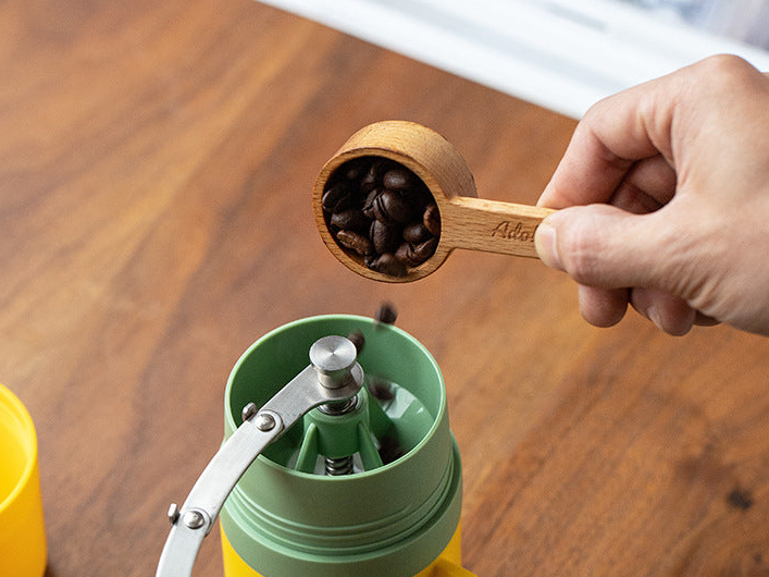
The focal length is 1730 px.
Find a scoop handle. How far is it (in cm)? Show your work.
Location: (491, 225)
Edge pixels: (444, 222), (535, 229)
Apparent span = √((535 − 444)² + (229 − 222)²) = 91 px
Physical span ≈ 3.0 cm
Distance from the camera = focal length × physical span / apparent span = 1730 × 3.0 / 91 = 57.0 cm
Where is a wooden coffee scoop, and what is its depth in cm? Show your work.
Location: (442, 189)
Edge pixels: (315, 183), (535, 229)
Apparent span = √((535 − 315)² + (229 − 183)²) = 225 px
Physical span ≈ 7.3 cm
Distance from the camera = focal length × physical span / apparent span = 1730 × 7.3 / 225 = 56.1 cm
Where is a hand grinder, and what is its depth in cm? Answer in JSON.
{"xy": [329, 518], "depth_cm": 54.6}
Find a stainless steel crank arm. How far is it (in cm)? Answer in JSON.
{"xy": [214, 486], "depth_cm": 52.3}
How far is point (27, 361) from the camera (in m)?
0.72
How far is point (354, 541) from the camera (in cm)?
55.4
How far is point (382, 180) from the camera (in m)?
0.57
